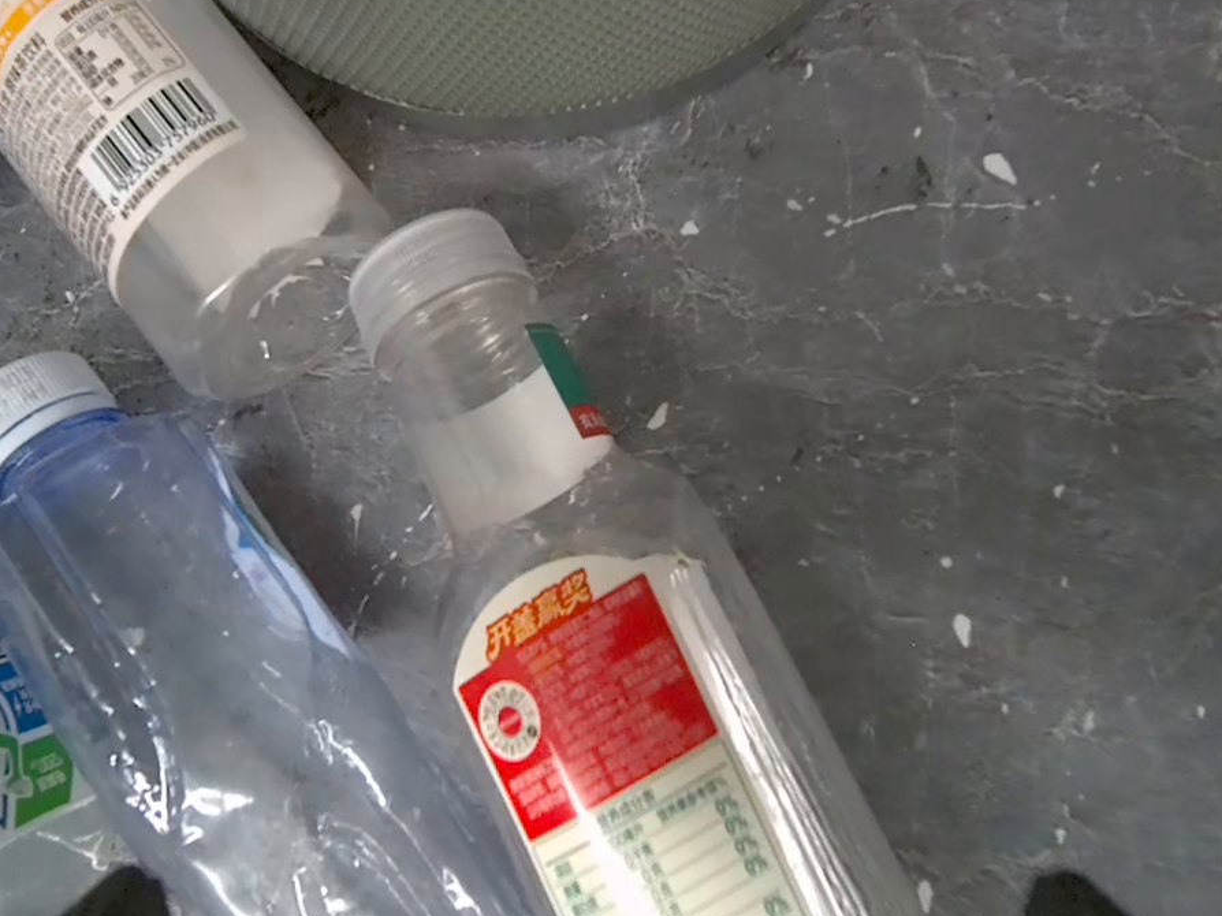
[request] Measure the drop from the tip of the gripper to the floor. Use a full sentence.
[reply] To bring its tips level with the floor, the hand must descend 12.9 cm.
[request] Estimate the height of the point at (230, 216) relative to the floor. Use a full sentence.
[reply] The point at (230, 216) is 5.5 cm above the floor.
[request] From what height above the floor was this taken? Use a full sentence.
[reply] The lens's height over the floor is 22.8 cm.
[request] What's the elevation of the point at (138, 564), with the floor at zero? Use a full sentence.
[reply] Measured up from the floor, the point at (138, 564) is at 5.0 cm.
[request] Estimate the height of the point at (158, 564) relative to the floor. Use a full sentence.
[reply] Relative to the floor, the height of the point at (158, 564) is 4.8 cm.
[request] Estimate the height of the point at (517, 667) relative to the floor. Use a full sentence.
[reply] Measured up from the floor, the point at (517, 667) is at 5.9 cm.
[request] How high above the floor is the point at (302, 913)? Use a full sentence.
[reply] Relative to the floor, the height of the point at (302, 913) is 5.3 cm.
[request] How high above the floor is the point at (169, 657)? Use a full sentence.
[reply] Measured up from the floor, the point at (169, 657) is at 5.3 cm.
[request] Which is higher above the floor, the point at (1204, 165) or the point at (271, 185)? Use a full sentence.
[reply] Of the point at (1204, 165) and the point at (271, 185), the point at (271, 185) is higher.
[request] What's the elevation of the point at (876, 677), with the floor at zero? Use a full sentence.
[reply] Relative to the floor, the height of the point at (876, 677) is 0.0 cm.
